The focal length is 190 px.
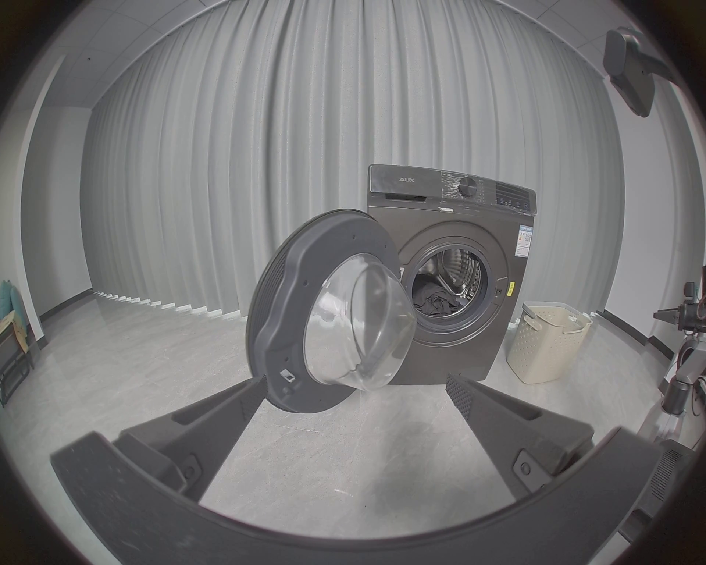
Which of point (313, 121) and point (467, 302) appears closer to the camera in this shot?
point (467, 302)

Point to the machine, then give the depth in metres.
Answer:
(455, 221), 0.527 metres

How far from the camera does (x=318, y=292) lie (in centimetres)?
29.6

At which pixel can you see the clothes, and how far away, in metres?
(435,303), 0.752 metres

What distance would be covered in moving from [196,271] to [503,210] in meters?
1.806

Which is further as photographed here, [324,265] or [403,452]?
[403,452]

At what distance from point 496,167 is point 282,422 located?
167.2 centimetres

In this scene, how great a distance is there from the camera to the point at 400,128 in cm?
84.4

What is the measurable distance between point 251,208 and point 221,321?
0.826m

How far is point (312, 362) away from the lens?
31.1cm

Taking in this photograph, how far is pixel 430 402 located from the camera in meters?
0.676

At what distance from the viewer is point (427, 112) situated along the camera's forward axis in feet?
2.616

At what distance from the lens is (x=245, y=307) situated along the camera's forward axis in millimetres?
1237

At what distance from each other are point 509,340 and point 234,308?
1.943m

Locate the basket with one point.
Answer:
[548, 343]

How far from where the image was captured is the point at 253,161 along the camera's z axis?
36.77 inches

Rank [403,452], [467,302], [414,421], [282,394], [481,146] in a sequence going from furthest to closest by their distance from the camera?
[481,146]
[467,302]
[414,421]
[403,452]
[282,394]

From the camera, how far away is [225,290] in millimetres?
1213

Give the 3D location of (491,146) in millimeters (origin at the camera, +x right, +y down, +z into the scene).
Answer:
(826, -812, 831)

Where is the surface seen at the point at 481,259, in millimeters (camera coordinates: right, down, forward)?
(424, -74, 557)
